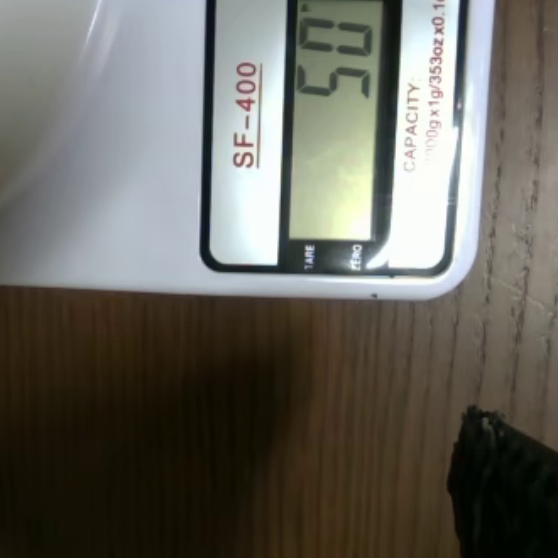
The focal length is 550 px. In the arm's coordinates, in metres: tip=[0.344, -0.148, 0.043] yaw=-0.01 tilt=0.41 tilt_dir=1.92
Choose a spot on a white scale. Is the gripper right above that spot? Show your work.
White scale: pixel (180, 120)
Spot straight below the gripper: (225, 366)
Offset right in the picture: about -0.008 m
Offset up in the picture: about 0.061 m
Picture right, in the arm's axes = (cos(yaw), sin(yaw)) = (cos(-0.01), sin(-0.01)) = (1.000, -0.010)
Picture up, in the arm's axes = (-sin(yaw), cos(yaw)) = (0.010, 1.000)
Move = offset right * picture right + offset up * picture up = -0.008 * (1.000, -0.010) + 0.061 * (0.010, 1.000) = (-0.007, 0.061) m
Goal = tip + move = (0.344, -0.148) + (-0.007, 0.061) = (0.337, -0.087) m
Length of the move = sqrt((-0.007)^2 + 0.061^2) = 0.061 m
Lined up (within 0.02 m)? 0.061 >= 0.02, so no
